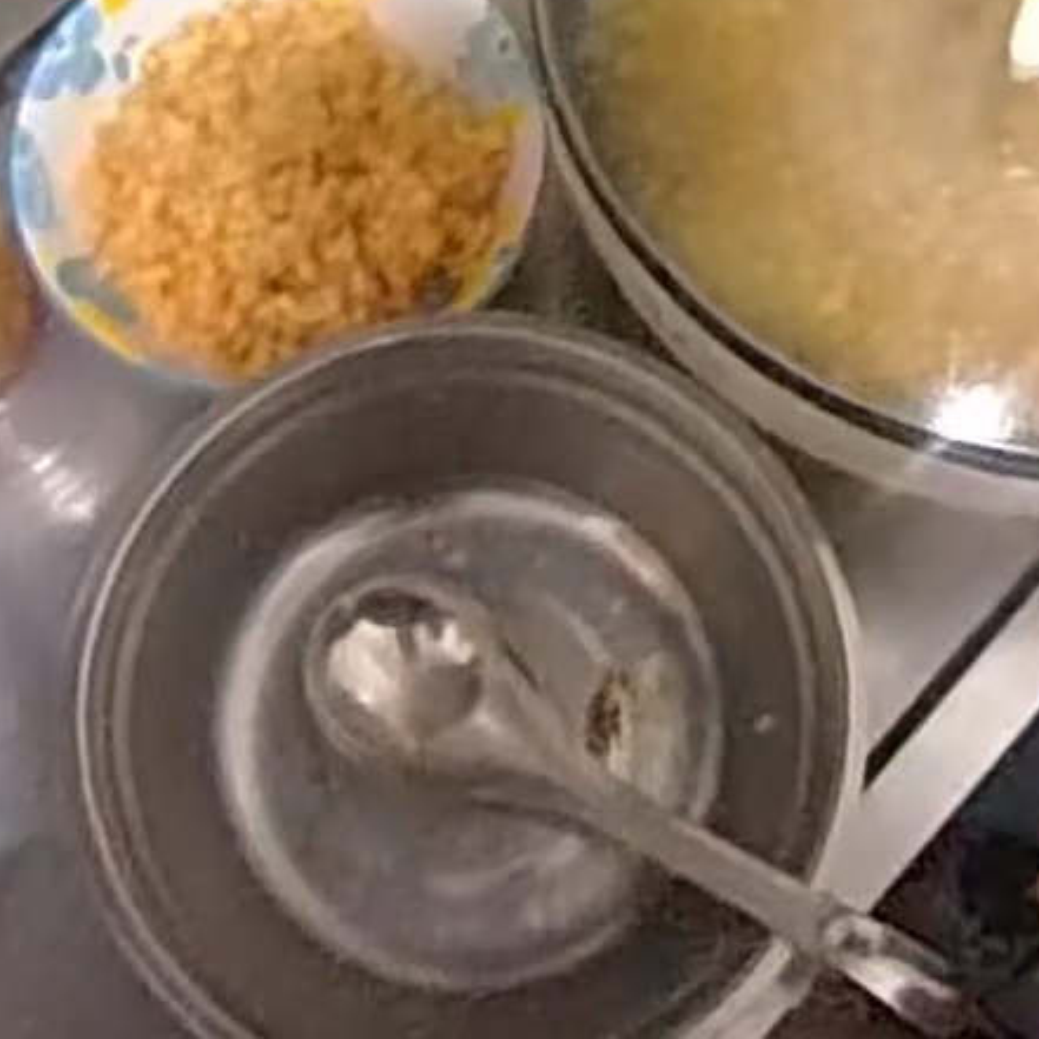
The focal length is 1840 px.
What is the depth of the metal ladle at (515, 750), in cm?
54.3
